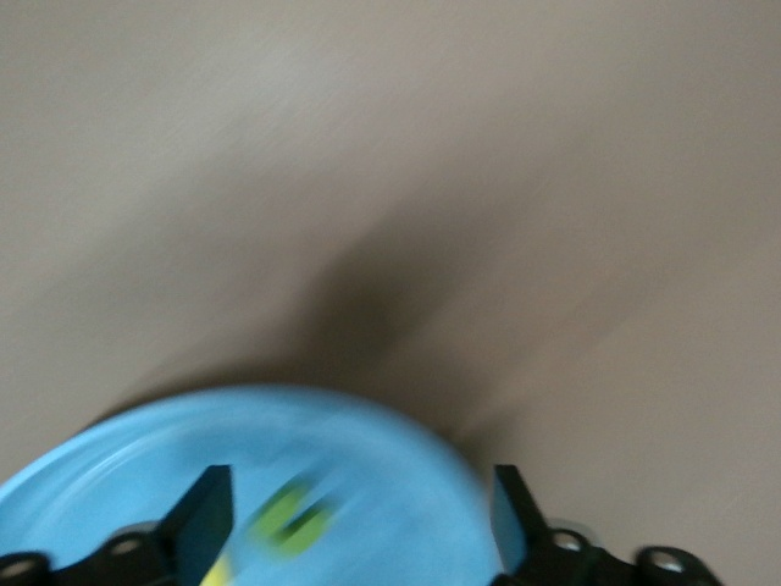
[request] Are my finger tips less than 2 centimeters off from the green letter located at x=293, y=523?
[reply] nope
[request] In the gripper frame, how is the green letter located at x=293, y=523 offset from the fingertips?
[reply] 2.9 centimeters left; 2.6 centimeters down; 1.5 centimeters forward
